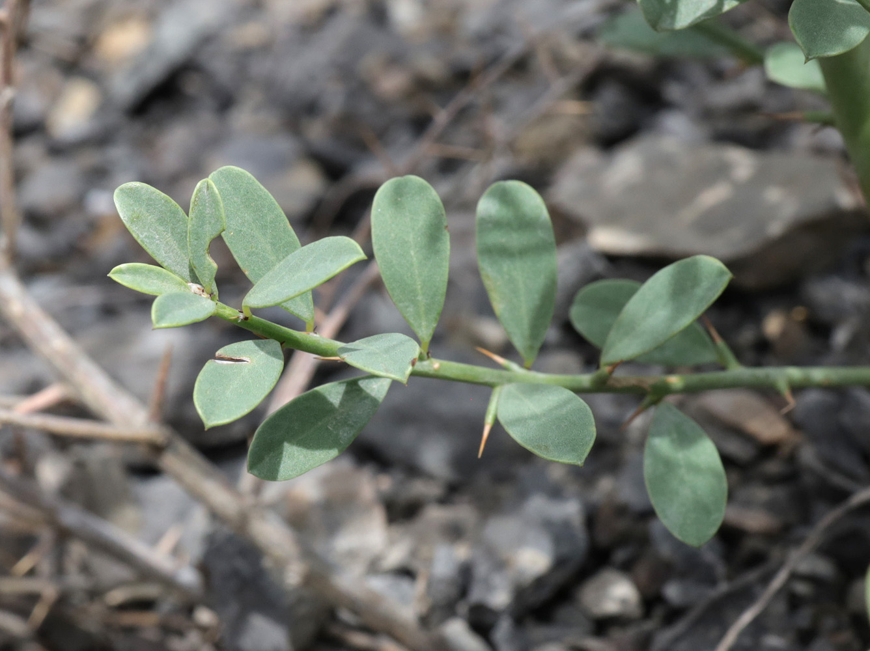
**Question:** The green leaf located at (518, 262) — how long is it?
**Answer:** 1.0 inches

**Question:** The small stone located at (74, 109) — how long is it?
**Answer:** 0.9 inches

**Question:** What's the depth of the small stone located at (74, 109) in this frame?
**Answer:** 14.6 inches

